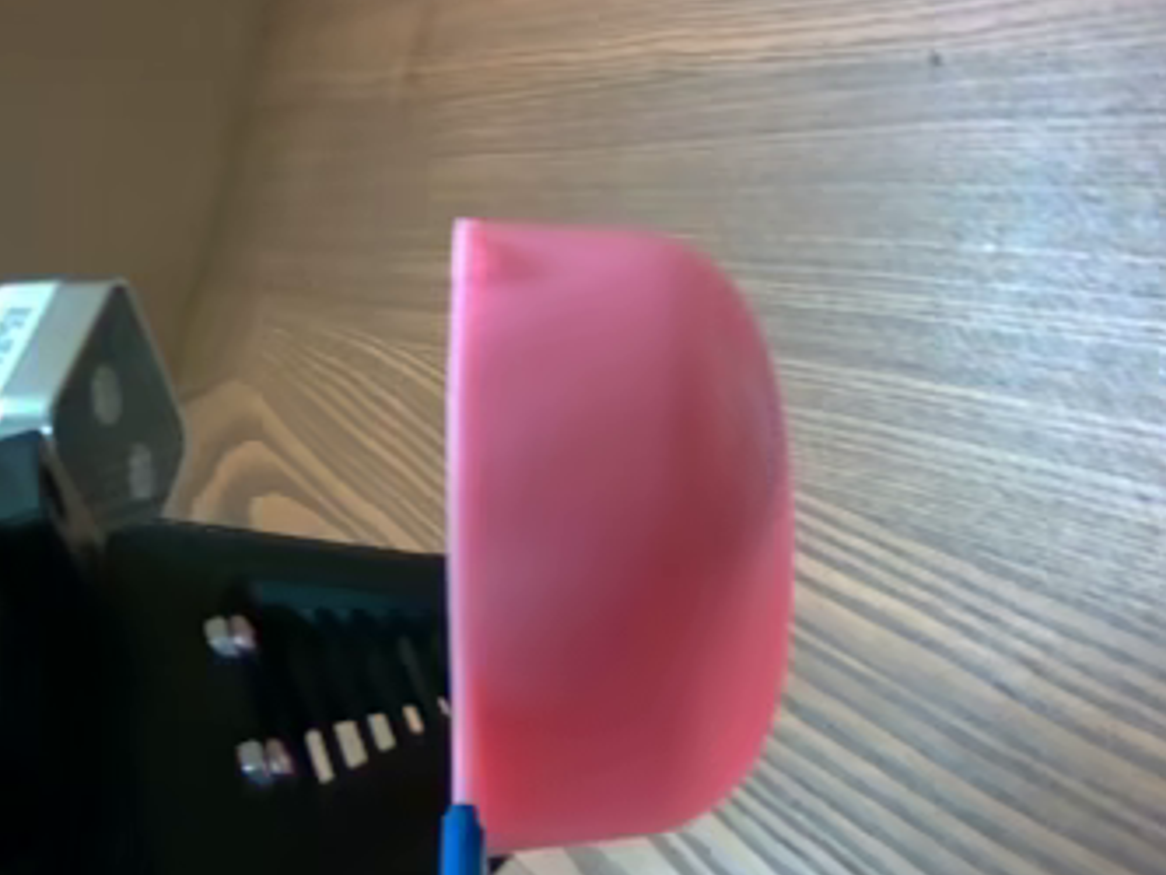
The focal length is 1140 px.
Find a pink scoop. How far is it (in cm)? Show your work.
Location: (614, 407)
Edge pixels: (621, 232), (621, 834)
Apparent span = 834 - 232 = 602 px
Physical span ≈ 6.5 cm
Distance from the camera = focal length * physical span / apparent span = 1140 * 6.5 / 602 = 12.3 cm
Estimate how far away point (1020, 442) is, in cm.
25.9
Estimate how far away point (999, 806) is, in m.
0.250
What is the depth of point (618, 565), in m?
0.110
